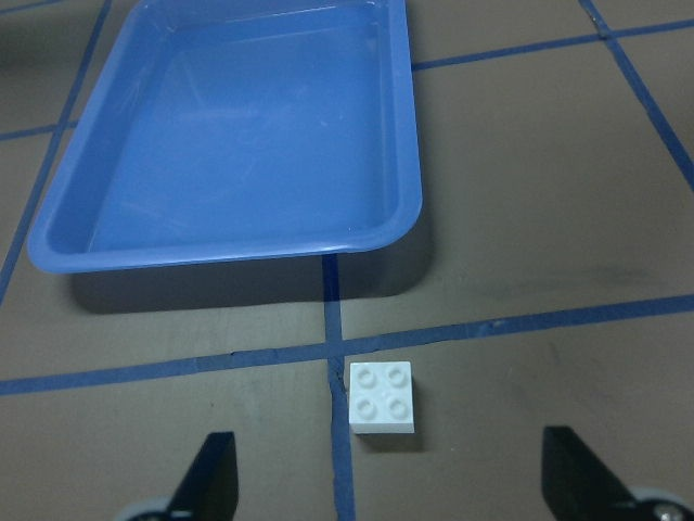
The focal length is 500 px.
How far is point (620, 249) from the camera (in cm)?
30.1
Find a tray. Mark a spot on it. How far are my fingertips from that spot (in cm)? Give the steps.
Where the fingertips would meet: pixel (386, 442), depth ≈ 16.0 cm
Tray: pixel (246, 130), depth ≈ 41.1 cm
Forward = object depth - fingertip depth = 41.1 - 16.0 = 25.1 cm
Right of the fingertips ≈ -9.5 cm
Down from the fingertips ≈ -16.3 cm
Total distance = sqrt(forward^2 + right^2 + down^2) = sqrt(25.1^2 + (-9.5)^2 + (-16.3)^2) = 31.4 cm
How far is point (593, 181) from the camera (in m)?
0.331
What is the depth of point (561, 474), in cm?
13.3
